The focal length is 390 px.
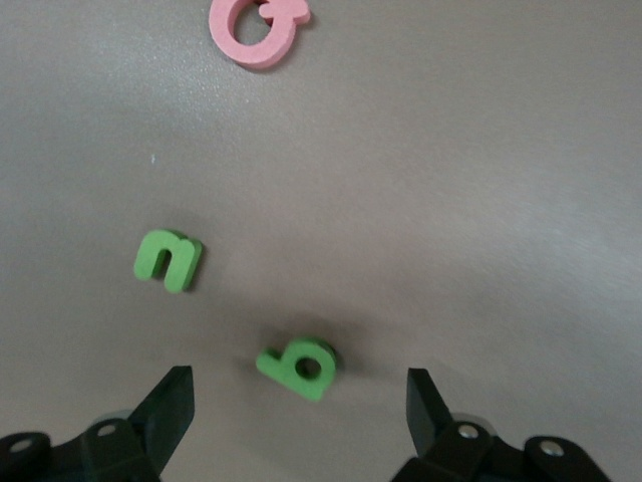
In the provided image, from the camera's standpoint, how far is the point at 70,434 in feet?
0.622

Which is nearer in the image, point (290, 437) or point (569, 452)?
point (569, 452)

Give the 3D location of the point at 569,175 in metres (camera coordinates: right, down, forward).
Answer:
(0.100, -0.028, 0.157)

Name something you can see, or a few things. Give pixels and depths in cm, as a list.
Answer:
- pink letter [260,27]: 15.7 cm

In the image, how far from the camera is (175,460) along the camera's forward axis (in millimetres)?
188

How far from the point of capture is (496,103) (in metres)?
0.155

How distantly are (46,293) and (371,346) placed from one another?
0.153 meters

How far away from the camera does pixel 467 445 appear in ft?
0.330

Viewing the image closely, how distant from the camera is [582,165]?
15.6 cm

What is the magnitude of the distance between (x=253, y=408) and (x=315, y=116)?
13.4cm

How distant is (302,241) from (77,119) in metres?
0.111

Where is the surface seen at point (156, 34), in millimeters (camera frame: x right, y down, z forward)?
(-69, -87, 160)

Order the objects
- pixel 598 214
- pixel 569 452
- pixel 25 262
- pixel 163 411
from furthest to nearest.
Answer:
pixel 25 262 → pixel 598 214 → pixel 163 411 → pixel 569 452

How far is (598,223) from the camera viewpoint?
0.521ft

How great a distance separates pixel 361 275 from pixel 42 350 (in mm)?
156

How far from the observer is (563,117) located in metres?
0.154

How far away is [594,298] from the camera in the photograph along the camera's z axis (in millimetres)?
163

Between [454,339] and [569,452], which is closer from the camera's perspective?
[569,452]
